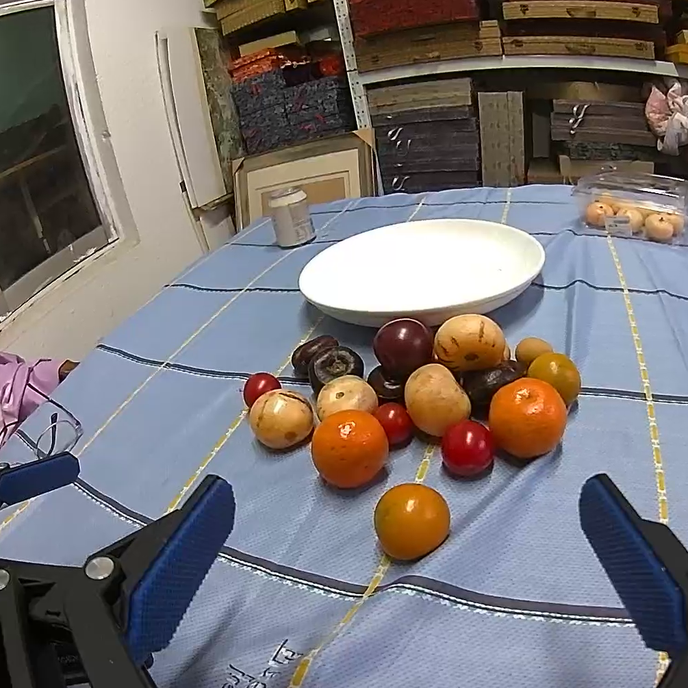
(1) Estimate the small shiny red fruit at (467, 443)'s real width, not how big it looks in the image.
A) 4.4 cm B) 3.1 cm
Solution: B
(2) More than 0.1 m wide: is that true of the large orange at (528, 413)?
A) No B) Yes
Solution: A
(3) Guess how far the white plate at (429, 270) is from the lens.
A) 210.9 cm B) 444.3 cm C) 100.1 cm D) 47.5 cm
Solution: D
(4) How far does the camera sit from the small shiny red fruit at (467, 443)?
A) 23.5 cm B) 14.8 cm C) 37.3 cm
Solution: A
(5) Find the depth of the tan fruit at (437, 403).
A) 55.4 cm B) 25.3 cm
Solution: B
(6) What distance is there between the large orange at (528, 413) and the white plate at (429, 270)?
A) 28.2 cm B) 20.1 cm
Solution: A
